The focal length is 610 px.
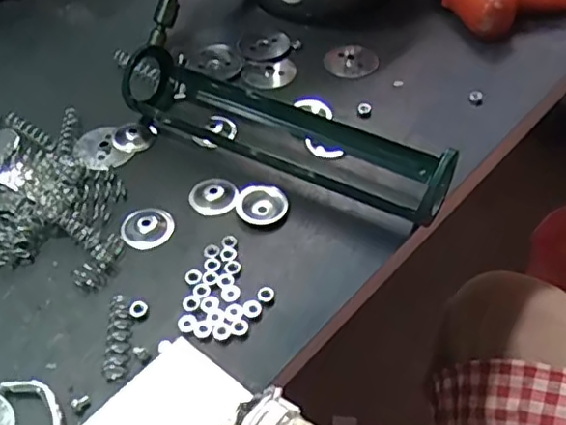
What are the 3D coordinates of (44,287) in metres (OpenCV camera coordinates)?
(-0.146, 0.046, 0.372)

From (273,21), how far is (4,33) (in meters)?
0.251

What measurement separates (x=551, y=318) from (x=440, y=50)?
24.9cm

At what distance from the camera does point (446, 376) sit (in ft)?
1.813

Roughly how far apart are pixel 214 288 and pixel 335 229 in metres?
0.092

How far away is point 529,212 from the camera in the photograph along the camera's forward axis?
4.649ft

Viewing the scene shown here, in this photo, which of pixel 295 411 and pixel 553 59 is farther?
pixel 553 59

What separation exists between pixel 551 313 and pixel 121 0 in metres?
0.485

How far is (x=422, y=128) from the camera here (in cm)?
49.0

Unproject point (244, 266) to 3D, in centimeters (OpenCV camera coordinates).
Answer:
(-2.4, 3.4, 38.0)

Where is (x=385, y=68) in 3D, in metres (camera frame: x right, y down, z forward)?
(0.089, -0.125, 0.526)

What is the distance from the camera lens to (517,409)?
47.9cm

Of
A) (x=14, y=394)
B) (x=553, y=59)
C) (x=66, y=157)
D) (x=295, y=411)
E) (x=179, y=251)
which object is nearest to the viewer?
(x=295, y=411)

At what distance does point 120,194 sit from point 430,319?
2.136 feet

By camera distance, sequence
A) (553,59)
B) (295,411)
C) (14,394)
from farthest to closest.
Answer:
1. (553,59)
2. (14,394)
3. (295,411)

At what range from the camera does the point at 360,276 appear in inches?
15.00

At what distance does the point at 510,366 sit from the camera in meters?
0.497

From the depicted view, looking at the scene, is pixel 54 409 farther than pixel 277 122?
No

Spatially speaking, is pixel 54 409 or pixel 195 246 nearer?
pixel 54 409

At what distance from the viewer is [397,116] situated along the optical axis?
19.30 inches

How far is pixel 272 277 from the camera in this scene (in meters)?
0.374

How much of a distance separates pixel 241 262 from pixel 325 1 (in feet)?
0.987

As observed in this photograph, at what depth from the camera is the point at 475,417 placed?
0.508m
